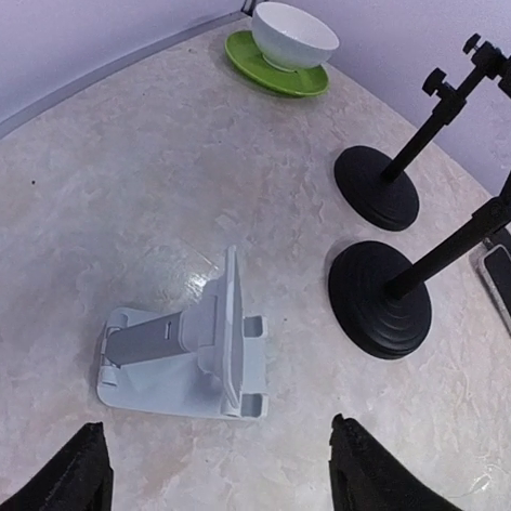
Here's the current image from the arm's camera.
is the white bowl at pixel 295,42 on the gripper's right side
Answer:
yes
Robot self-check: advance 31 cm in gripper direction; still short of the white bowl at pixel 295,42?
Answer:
yes
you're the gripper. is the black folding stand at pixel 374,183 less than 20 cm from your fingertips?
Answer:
no
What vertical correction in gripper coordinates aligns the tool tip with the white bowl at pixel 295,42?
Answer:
up by 13.4 cm
